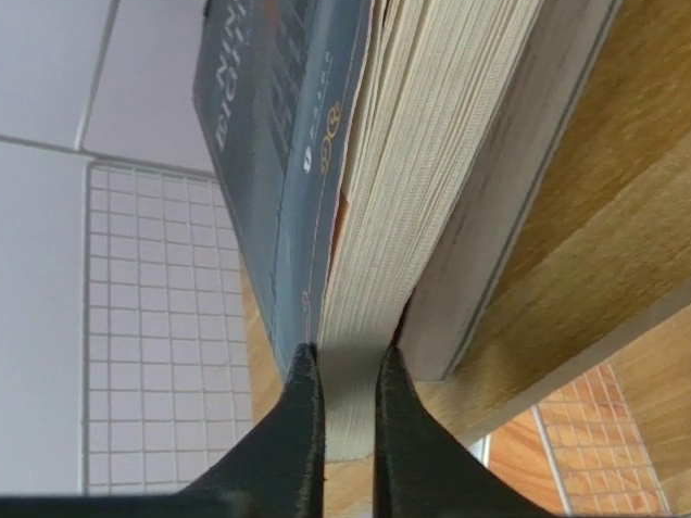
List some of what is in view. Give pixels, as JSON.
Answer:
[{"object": "dark book", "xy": [285, 83]}]

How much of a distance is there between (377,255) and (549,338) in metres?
0.05

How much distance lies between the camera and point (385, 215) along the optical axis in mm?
114

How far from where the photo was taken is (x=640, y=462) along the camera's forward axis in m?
0.41

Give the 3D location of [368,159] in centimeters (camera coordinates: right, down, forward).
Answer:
(0.4, -1.5, 10.7)

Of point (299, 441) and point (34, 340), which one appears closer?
point (299, 441)

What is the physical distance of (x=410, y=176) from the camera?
0.11 meters

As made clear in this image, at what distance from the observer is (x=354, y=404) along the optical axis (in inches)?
4.30

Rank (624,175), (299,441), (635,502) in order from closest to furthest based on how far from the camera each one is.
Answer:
(299,441) < (624,175) < (635,502)

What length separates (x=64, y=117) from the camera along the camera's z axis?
1.529 feet

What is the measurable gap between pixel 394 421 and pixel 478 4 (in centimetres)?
5.9

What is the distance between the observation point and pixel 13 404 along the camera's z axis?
1.504ft

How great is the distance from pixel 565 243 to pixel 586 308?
1.4 cm

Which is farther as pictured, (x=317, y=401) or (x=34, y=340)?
(x=34, y=340)

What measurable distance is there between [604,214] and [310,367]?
0.06m

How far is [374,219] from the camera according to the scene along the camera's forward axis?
0.373 feet

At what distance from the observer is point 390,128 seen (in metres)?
0.10

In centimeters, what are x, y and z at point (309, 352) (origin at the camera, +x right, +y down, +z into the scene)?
(-0.7, 1.8, 13.2)
